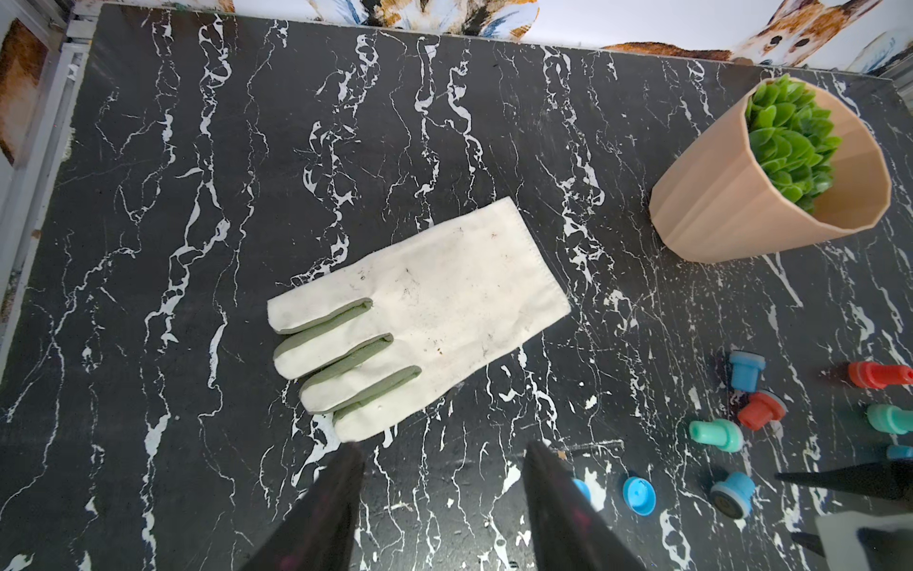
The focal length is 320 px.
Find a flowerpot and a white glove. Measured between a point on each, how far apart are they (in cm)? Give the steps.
Flowerpot: pixel (721, 215), depth ≈ 28.1 cm
White glove: pixel (410, 318), depth ≈ 28.5 cm
Offset in the image plane ≈ 28.7 cm
Depth offset = 28.5 - 28.1 = 0.4 cm
Total distance = sqrt(offset in the image plane^2 + depth offset^2) = sqrt(28.7^2 + 0.4^2) = 28.7 cm
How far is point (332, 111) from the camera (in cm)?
34.1
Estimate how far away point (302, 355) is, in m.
0.263
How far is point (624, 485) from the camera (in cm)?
28.4
